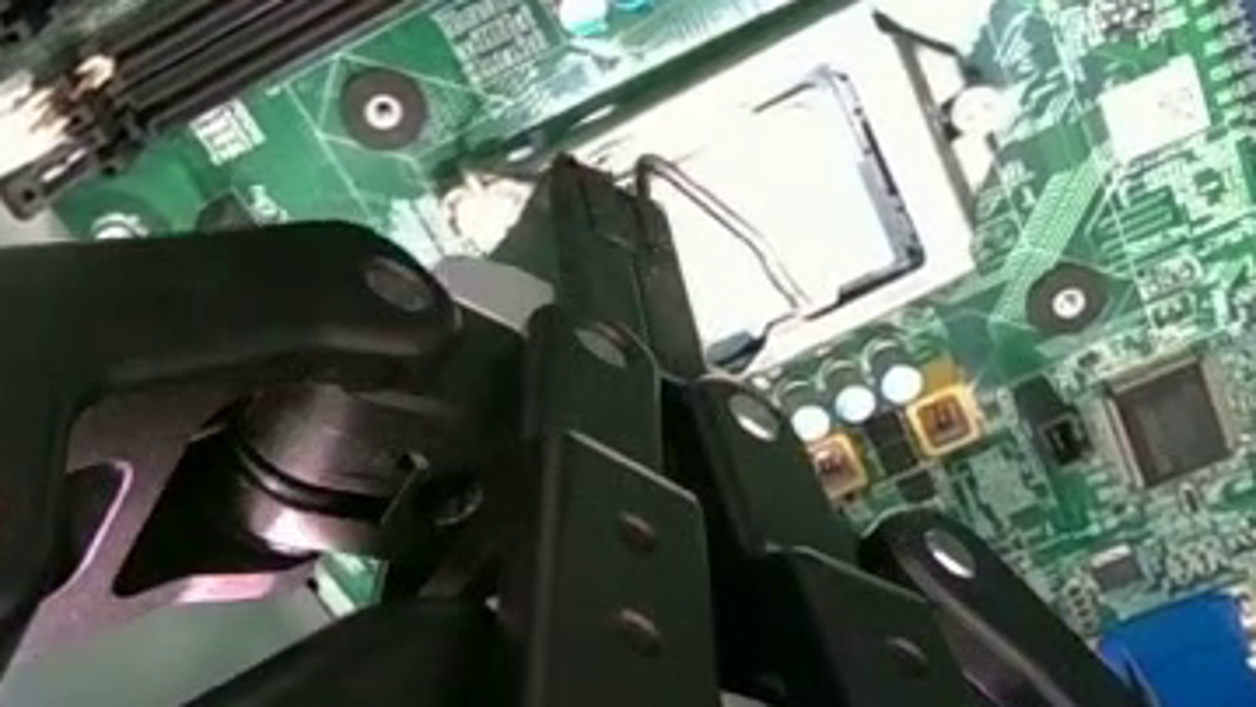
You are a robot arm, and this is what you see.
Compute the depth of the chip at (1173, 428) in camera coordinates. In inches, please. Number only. 8.6
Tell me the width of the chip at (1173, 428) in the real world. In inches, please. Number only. 0.6
